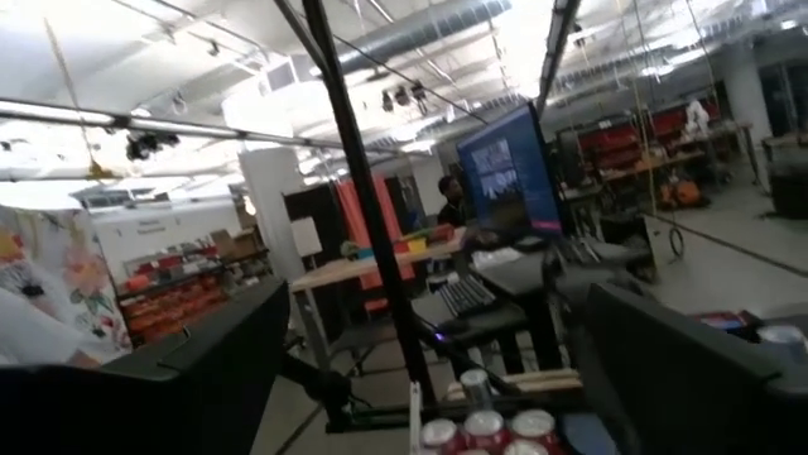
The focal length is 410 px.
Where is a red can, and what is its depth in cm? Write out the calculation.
Location: (442, 436)
Endpoints: (422, 437), (462, 437)
Size in pixels = 462 − 422 = 40 px
Real size ≈ 5.7 cm
Depth = focal length × real size / size in pixels = 410 × 5.7 / 40 = 58.4 cm
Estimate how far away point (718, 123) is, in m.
4.778
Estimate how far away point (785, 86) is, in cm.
443.6
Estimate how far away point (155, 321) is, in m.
3.043
